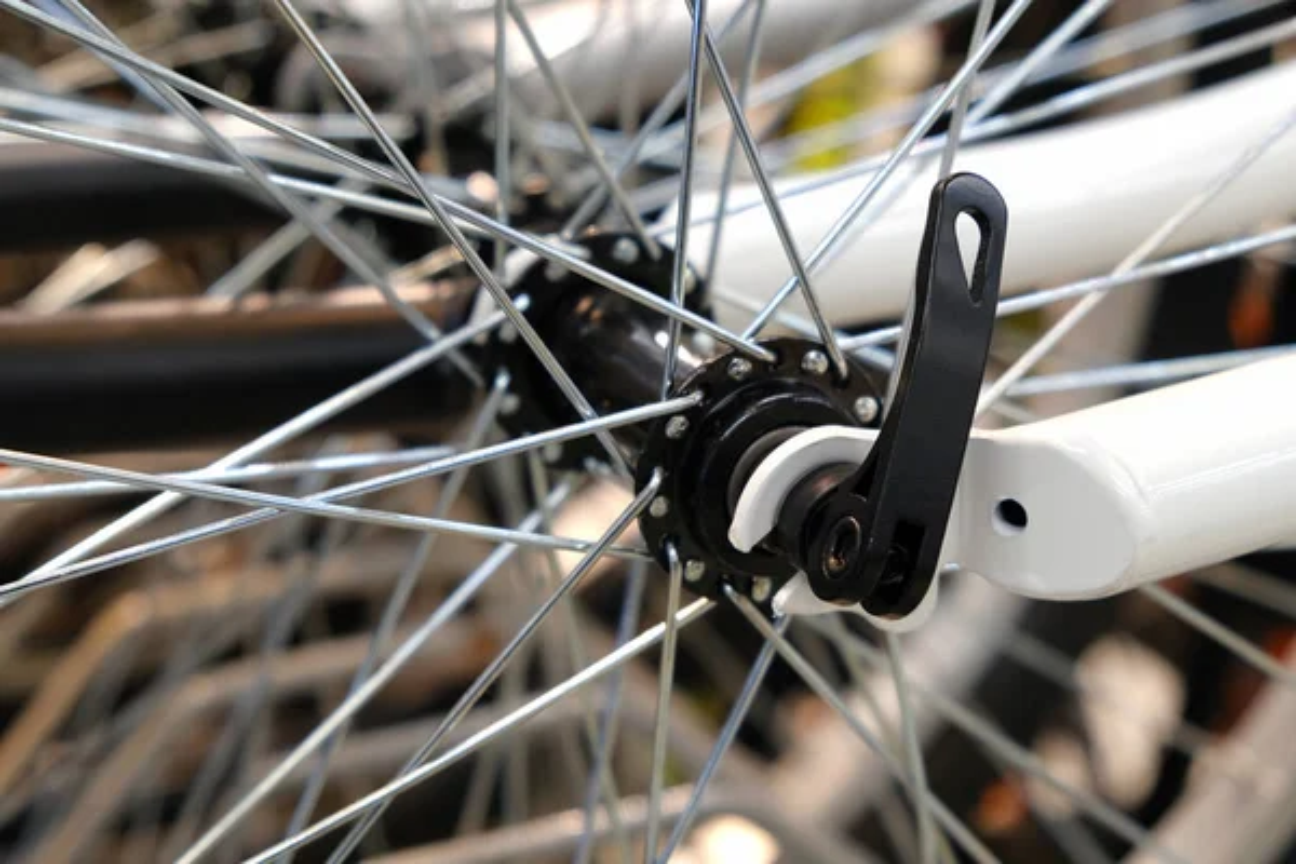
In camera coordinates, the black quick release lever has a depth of 33 centimeters.
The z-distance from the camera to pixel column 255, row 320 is 45 centimeters.
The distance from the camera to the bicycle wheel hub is 37 centimeters.
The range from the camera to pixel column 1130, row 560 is 34 centimeters.
